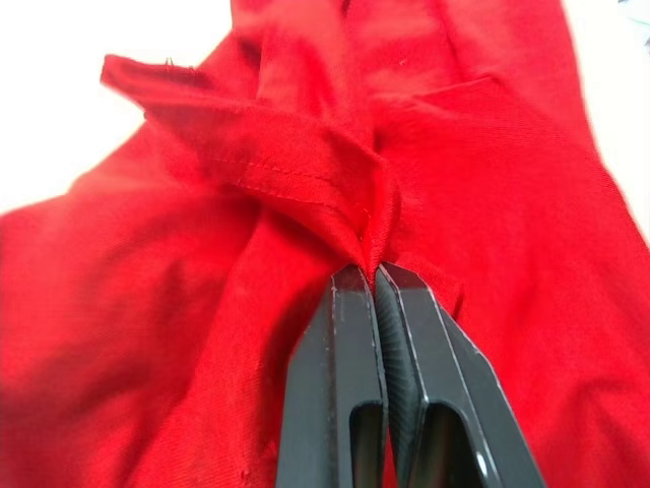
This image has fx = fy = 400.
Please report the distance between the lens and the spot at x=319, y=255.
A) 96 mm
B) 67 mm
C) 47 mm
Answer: A
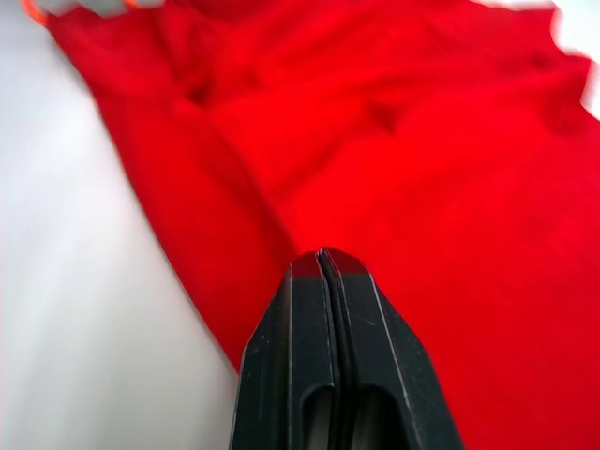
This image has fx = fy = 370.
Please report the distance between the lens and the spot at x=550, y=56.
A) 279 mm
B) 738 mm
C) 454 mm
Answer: A
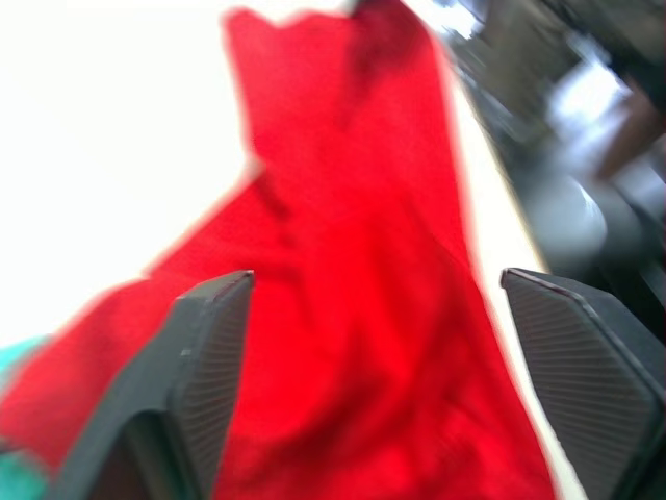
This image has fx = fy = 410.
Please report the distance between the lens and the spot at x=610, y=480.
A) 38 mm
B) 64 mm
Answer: B
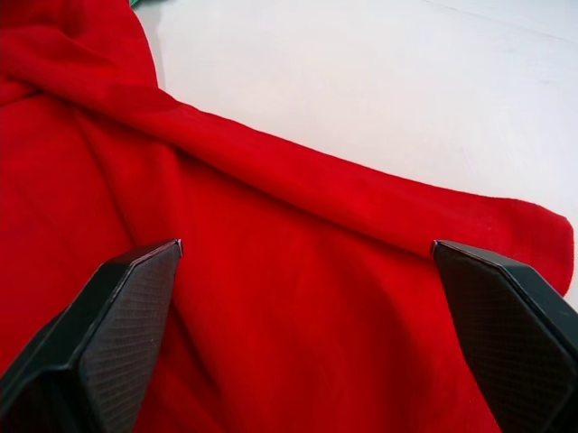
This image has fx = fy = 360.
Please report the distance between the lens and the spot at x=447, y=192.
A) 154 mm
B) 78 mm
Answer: A
